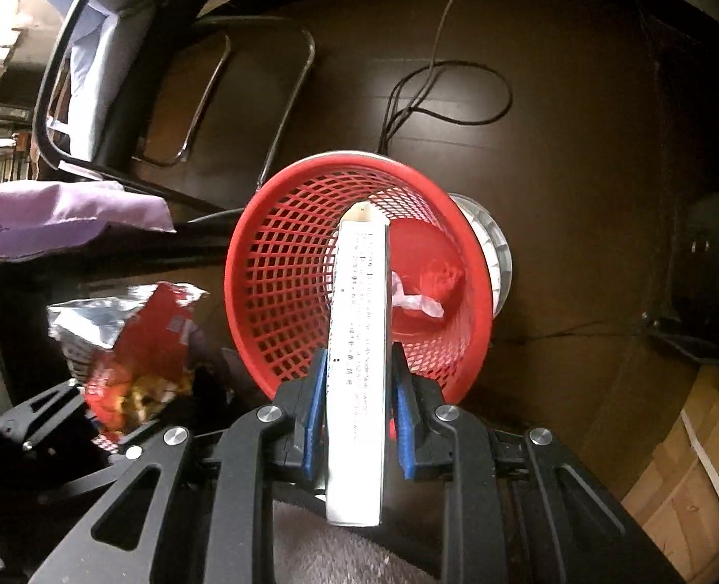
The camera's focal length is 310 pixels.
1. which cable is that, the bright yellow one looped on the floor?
The looped cable is black, not yellow.
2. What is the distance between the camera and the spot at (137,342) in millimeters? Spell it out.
One hundred thirteen millimetres.
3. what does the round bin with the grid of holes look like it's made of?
It looks like it's made of molded plastic.
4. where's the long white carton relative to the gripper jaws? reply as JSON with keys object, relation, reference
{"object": "long white carton", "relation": "between", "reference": "gripper jaws"}
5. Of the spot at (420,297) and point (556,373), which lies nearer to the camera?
The spot at (420,297).
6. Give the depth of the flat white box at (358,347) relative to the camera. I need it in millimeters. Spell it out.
Ninety-three millimetres.
